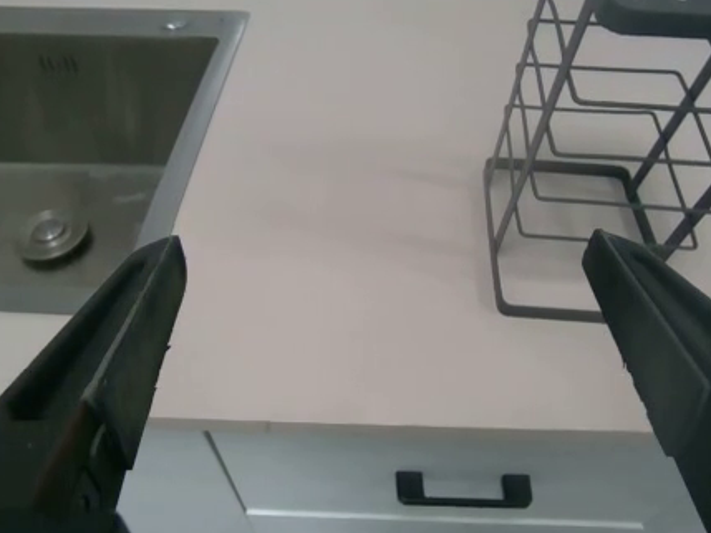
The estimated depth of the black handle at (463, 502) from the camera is 40 centimetres.
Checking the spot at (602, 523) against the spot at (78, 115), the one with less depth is the spot at (602, 523).
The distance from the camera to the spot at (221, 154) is 45 centimetres.
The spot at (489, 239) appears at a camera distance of 39 centimetres.
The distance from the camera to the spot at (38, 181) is 67 centimetres.
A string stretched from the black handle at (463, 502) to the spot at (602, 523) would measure 21 centimetres.
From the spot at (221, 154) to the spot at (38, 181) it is 36 centimetres.
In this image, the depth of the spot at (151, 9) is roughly 63 centimetres.
